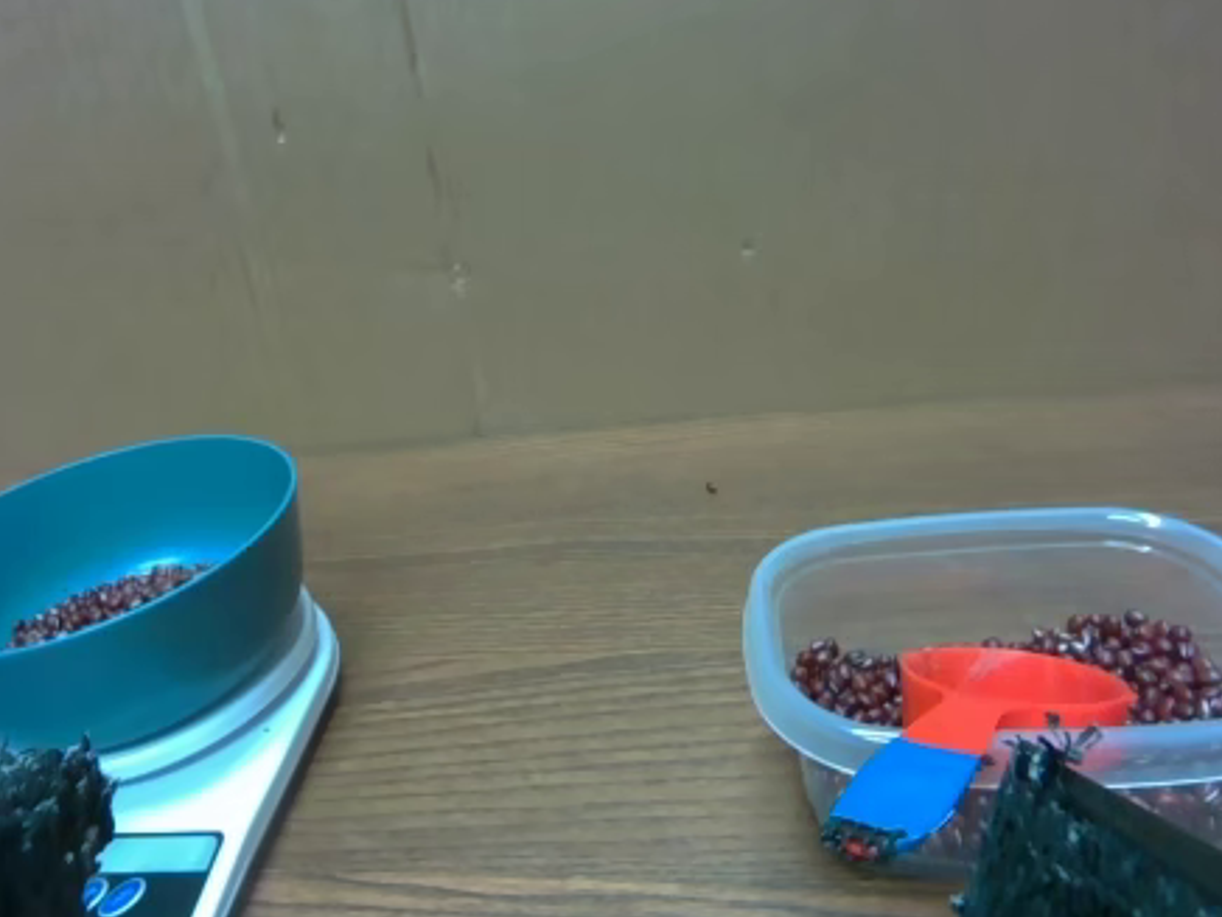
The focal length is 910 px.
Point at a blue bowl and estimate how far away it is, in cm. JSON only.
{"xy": [172, 500], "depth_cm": 44.1}
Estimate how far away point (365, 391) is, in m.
0.65
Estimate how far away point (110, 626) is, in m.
0.30
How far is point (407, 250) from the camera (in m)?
0.60
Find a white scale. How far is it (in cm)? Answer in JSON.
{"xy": [203, 778], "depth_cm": 34.2}
